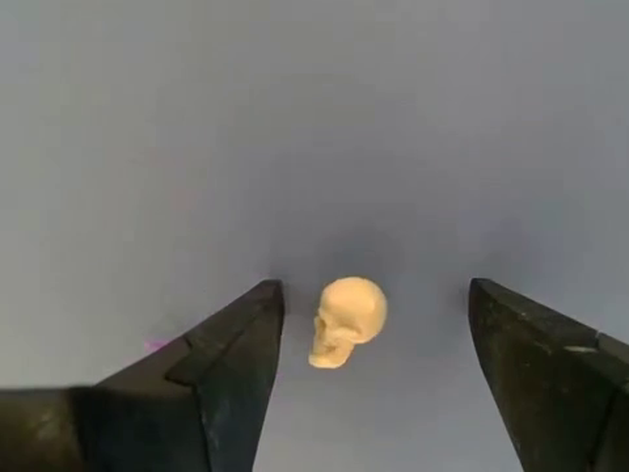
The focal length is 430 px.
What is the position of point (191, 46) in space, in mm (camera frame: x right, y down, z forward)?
(-27, -41, 94)

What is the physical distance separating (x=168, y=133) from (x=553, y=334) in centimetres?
9.0

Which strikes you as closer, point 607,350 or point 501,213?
point 607,350

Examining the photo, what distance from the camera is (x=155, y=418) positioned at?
0.047 m

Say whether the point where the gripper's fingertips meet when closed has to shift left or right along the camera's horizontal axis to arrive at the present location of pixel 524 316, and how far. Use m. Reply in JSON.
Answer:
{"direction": "right", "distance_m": 0.026}

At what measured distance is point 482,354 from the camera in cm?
9.6

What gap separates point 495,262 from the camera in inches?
4.16

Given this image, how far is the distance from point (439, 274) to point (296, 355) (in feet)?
0.140

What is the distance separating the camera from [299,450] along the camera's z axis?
120 millimetres

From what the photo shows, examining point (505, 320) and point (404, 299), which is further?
point (404, 299)

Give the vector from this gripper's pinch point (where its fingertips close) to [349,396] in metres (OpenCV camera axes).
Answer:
(-0.005, 0.025, 0.007)

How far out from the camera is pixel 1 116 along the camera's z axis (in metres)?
0.098

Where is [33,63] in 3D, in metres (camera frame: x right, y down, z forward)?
(-0.062, -0.038, 0.095)

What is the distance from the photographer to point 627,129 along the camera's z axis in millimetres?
97

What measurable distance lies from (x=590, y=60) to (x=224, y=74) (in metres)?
0.083

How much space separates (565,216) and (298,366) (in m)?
0.078

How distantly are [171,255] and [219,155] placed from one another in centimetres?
2.8

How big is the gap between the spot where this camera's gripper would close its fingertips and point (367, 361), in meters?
0.016

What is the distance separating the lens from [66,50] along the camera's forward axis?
94 millimetres

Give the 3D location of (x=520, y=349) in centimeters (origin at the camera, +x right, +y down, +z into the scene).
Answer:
(4.0, 2.2, 8.0)

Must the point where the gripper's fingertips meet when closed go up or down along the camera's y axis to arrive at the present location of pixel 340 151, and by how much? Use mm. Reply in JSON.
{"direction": "up", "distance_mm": 38}

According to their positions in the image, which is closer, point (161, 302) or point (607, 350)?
point (607, 350)

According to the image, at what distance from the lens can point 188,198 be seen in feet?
0.336

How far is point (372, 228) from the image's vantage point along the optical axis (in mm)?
104
